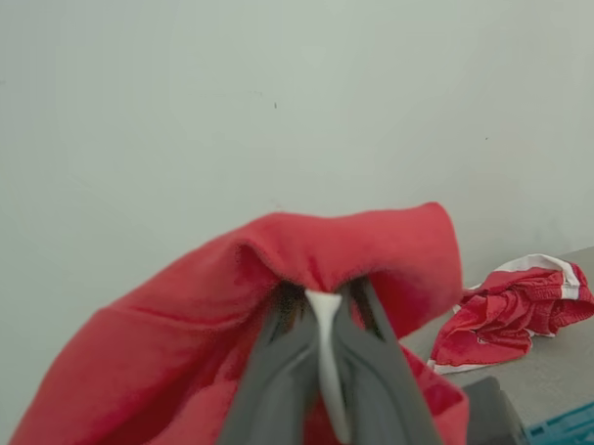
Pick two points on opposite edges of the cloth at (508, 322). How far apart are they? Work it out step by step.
Physical size ≈ 9.8 cm
Opposite edges: (483, 280), (526, 353)
Size in pixels = sqrt((526 - 483)^2 + (353 - 280)^2) = 85 px
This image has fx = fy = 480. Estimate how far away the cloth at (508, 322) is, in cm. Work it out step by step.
Depth = focal length * physical size / size in pixels = 480 * 9.8 / 85 = 55.3 cm
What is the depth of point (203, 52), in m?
0.62
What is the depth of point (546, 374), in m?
0.54
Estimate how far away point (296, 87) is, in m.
0.72
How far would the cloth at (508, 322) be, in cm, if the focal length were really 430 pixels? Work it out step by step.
Depth = focal length * physical size / size in pixels = 430 * 9.8 / 85 = 49.6 cm
